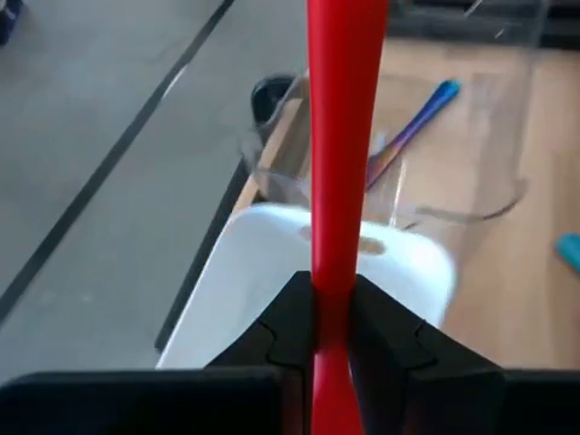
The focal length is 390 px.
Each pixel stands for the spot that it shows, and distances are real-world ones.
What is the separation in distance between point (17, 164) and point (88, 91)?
20.01 inches

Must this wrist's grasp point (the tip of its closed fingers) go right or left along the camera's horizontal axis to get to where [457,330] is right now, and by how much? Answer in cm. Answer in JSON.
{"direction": "right", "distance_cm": 10.5}

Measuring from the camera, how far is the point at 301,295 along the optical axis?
0.089 meters

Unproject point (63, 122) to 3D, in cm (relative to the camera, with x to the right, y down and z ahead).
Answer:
(-108.0, -45.2, 186.5)

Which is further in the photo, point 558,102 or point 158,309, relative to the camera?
point 158,309

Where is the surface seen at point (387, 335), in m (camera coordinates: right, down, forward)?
(0.017, 0.021, 0.069)

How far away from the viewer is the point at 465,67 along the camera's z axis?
413 millimetres

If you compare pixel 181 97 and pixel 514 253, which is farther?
pixel 181 97

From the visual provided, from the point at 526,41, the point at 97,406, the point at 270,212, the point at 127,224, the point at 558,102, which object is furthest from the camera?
the point at 127,224

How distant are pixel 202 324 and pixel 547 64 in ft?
1.377

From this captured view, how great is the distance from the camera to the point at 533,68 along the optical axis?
39.7 centimetres

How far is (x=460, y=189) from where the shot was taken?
0.331 m

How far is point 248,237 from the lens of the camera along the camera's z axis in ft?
0.844

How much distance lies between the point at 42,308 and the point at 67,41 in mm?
1712

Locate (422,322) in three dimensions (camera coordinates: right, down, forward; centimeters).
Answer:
(2.5, 2.0, 7.5)

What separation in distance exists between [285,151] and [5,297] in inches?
57.07

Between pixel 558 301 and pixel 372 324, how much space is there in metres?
0.262

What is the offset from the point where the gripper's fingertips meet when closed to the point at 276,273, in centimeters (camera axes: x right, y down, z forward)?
(-2.1, 2.2, 18.4)

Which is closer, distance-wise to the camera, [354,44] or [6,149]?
[354,44]

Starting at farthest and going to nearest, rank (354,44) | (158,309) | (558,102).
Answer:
(158,309) > (558,102) > (354,44)

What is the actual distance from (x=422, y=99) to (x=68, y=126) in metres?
1.898

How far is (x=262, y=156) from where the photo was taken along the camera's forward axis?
0.359m

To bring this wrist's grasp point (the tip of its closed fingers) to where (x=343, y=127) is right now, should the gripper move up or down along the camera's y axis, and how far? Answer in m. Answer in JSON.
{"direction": "up", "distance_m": 0.038}

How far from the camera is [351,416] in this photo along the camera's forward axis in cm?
10.6

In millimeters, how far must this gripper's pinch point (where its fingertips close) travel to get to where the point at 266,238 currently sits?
157

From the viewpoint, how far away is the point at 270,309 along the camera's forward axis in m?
0.081

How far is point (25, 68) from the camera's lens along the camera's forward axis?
7.142 feet
